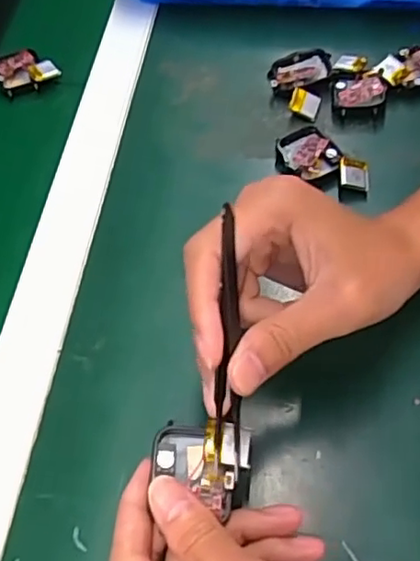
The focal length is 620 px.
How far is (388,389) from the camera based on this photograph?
34.9 cm

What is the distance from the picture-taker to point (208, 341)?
0.265 metres

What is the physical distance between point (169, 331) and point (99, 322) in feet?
0.145

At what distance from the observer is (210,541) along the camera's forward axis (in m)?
0.259

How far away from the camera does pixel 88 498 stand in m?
0.337

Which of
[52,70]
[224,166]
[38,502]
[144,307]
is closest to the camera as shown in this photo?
[38,502]

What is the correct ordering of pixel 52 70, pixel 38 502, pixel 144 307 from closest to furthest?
pixel 38 502 < pixel 144 307 < pixel 52 70

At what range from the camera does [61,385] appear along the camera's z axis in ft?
1.209

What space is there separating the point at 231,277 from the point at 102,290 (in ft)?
0.457

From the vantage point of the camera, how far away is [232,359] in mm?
267

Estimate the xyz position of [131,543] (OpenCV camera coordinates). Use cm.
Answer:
(-3.2, 10.8, 26.4)

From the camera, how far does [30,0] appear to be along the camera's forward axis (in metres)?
0.778

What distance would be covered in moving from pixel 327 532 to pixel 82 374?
159 millimetres

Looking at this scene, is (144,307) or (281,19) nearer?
(144,307)

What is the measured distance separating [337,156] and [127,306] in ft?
0.578

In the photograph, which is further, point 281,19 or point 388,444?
point 281,19

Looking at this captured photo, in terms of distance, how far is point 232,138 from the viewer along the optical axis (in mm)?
446

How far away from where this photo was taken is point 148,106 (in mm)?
465

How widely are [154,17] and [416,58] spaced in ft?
0.739

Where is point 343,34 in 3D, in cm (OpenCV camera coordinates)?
(10.9, -20.1, 49.5)

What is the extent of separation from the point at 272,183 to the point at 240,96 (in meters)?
0.212

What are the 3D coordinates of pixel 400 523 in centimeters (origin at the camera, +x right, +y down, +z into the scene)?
(9.4, 11.9, 32.0)

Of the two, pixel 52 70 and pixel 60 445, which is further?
pixel 52 70
